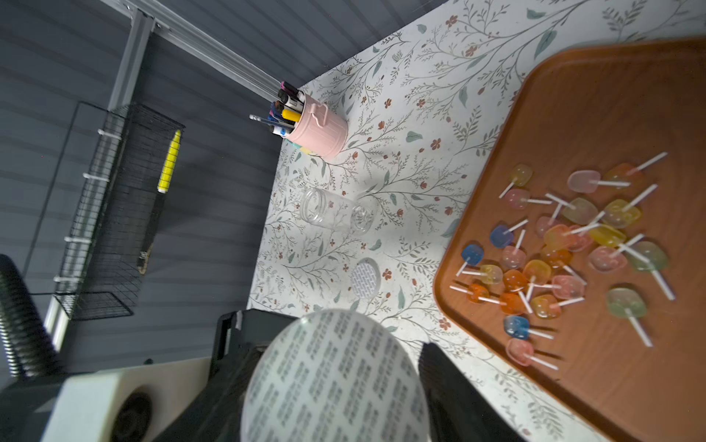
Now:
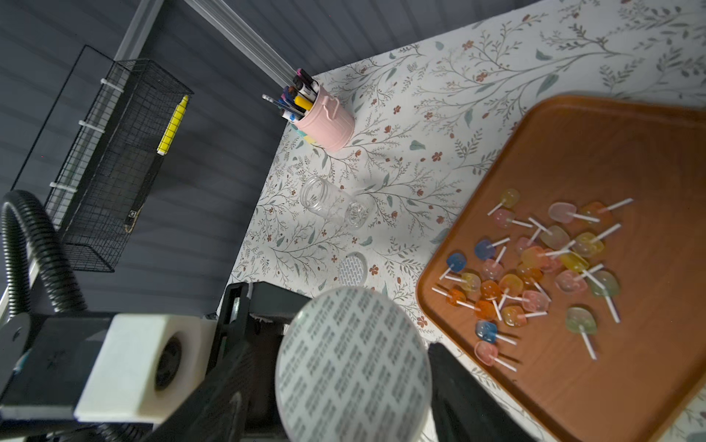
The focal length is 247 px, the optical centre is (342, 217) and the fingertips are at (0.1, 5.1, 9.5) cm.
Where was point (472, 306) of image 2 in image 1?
[497, 301]
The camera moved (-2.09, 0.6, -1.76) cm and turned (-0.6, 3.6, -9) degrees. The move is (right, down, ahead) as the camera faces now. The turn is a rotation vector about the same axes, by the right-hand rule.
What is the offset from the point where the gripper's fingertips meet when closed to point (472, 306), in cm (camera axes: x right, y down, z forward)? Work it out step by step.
Same point in image 1: (497, 301)
Lens distortion: small
With the camera's turn undone = (497, 301) rotated by (0.6, -3.6, 9) degrees = (462, 316)
Shift in x = 462 - 472 = -10 px
Pixels from centre = 462 - 342 = 120 px
Depth = (focal length * move right - pixels from centre * move ahead) / shift = (247 * (-2.09) - 120 * (-1.76)) / (-10) = (-516.23 - (-211.2)) / (-10) = -305.03 / (-10) = 30.5 cm
Right of the camera: about 16.2 cm
Down from the camera: about 10.3 cm
From the fingertips = (right, down, depth) - fingertips = (16.2, 10.3, 30.5) - (0.1, 5.1, 9.5) = (16.1, 5.2, 21.0) cm
Between the fingers? no
